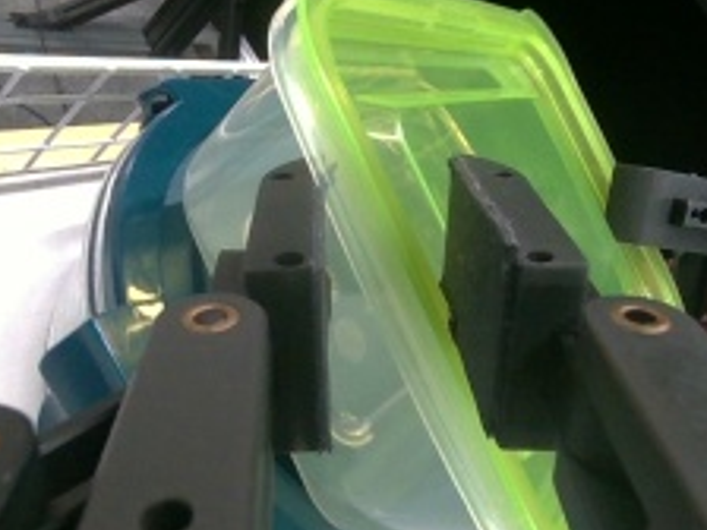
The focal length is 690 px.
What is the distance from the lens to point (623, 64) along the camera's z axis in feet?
3.544

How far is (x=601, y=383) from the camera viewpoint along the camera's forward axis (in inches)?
2.83

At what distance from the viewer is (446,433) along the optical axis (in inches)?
4.55

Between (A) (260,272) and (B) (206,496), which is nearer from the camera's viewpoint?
(B) (206,496)

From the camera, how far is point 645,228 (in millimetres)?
205

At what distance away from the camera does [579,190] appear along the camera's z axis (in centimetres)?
23.6

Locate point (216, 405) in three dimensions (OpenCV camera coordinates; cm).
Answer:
(-1.3, 1.3, 6.4)

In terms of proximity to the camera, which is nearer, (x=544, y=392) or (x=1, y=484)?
(x=1, y=484)

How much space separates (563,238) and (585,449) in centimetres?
2.6

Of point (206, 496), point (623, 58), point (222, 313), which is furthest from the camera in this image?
point (623, 58)

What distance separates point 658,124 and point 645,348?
1122 mm

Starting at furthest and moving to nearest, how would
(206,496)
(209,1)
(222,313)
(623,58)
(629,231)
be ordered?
1. (209,1)
2. (623,58)
3. (629,231)
4. (222,313)
5. (206,496)

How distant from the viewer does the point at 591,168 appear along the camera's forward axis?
0.236 m

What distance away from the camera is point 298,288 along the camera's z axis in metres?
0.083

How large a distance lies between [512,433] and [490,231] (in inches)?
1.06

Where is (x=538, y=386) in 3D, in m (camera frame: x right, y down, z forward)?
(0.023, 0.015, 0.088)

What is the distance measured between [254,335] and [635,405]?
38 millimetres

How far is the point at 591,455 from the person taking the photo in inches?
3.08

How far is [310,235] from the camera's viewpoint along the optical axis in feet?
0.297

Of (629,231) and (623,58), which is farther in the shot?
(623,58)

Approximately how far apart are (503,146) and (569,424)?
0.163 meters

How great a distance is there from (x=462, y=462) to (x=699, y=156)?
1.093 m

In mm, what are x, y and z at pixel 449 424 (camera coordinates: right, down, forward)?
(16, 26, 115)
